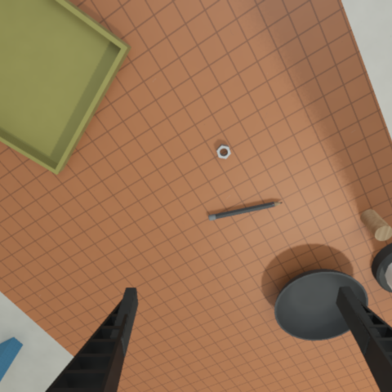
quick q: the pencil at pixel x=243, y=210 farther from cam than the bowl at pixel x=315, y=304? No
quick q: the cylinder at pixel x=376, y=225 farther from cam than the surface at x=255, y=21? Yes
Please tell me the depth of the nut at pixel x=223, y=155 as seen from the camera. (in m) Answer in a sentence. The nut at pixel x=223, y=155 appears at a camera distance of 0.410 metres.
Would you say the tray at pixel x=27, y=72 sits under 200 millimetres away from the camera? No
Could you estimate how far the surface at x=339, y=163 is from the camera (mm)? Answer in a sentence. Along the camera's viewing axis, the surface at x=339, y=163 is 413 millimetres out.
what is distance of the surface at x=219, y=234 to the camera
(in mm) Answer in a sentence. The surface at x=219, y=234 sits 469 millimetres from the camera.
